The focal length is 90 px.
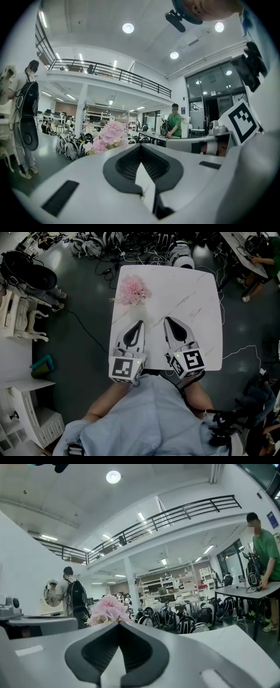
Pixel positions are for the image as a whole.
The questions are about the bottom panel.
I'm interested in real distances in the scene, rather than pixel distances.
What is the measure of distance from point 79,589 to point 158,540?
8.728 ft

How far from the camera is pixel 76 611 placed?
3.264ft

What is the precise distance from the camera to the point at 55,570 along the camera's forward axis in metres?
1.409

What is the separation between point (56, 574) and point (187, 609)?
130.03 inches

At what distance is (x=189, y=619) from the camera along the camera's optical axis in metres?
1.331

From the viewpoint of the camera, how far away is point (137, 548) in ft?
9.899

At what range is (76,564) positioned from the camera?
348.8cm

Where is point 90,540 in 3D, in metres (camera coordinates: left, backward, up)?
(3.811, -5.849, 2.917)

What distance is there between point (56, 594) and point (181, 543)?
155.94 inches

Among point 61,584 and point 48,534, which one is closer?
point 61,584

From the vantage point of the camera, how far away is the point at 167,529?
2589 mm

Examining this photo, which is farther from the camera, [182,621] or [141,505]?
[141,505]

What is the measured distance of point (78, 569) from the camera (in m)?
3.605

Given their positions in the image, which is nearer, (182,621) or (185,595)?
(182,621)

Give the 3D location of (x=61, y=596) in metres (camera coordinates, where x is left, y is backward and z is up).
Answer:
(1.216, -0.984, -0.330)

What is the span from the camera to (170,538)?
2641mm

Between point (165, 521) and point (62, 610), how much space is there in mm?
4102
